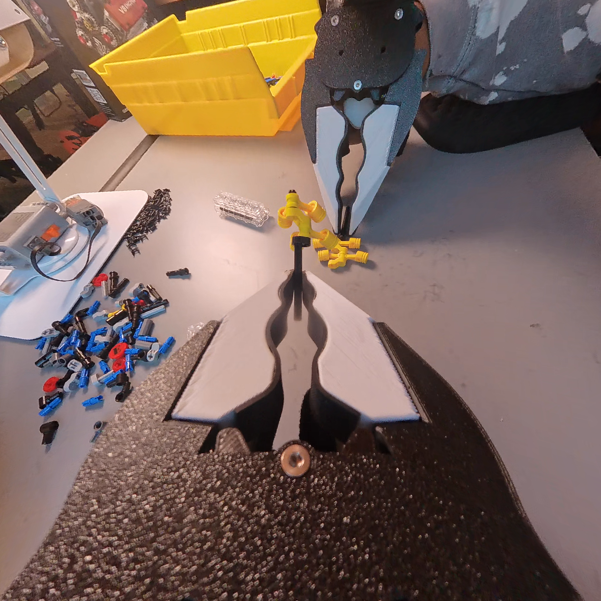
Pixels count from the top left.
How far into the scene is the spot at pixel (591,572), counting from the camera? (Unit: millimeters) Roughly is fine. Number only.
115
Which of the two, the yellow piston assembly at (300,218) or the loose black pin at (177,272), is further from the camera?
loose black pin
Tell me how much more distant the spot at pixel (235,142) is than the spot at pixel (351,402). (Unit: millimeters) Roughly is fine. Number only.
320
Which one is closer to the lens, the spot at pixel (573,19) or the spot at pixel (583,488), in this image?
spot at pixel (583,488)
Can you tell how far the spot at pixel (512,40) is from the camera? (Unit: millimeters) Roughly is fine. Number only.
233
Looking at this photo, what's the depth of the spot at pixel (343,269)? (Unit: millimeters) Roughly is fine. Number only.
229
